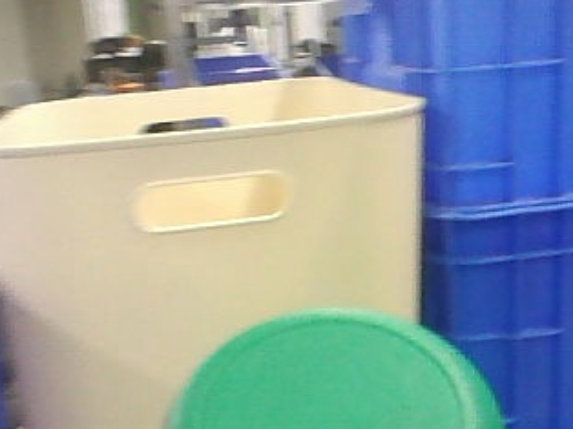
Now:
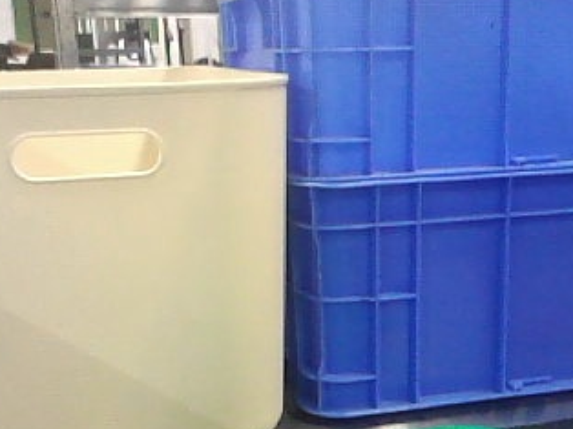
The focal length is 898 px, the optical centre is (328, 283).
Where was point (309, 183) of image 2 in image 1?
[445, 215]
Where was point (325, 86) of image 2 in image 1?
[463, 108]
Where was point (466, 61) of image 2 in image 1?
out of view
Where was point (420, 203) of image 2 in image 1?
[567, 231]
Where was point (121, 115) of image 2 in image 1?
[246, 157]
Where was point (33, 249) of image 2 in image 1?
[159, 300]
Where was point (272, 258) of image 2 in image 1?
[407, 297]
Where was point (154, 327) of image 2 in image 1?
hidden
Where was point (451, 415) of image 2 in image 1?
out of view
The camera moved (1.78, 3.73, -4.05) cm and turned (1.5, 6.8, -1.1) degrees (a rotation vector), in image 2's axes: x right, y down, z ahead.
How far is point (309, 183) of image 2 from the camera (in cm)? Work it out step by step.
Same point in image 1: (445, 215)
Lens distortion: small
Without the rotation = (445, 215) rotated by (-1.5, -6.8, 1.1) degrees = (339, 240)
Disparity in y = 240 - 183 = 57 px
Pixels from centre = 240 - 283 = -43 px
Depth = (focal length × move down - pixels from centre × move ahead) / disparity = (898 × 3.73 - (-43) × (-4.05)) / 57 = (3349.54 - 174.15) / 57 = 3175.39 / 57 = 55.7 cm
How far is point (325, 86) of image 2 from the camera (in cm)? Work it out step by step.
Same point in image 1: (463, 108)
Lens distortion: small
Without the rotation = (463, 108) rotated by (-1.5, -6.8, 1.1) degrees = (358, 136)
Disparity in y = 136 - 86 = 50 px
Pixels from centre = 136 - 283 = -147 px
Depth = (focal length × move down - pixels from centre × move ahead) / disparity = (898 × 3.73 - (-147) × (-4.05)) / 50 = (3349.54 - 595.35) / 50 = 2754.19 / 50 = 55.1 cm
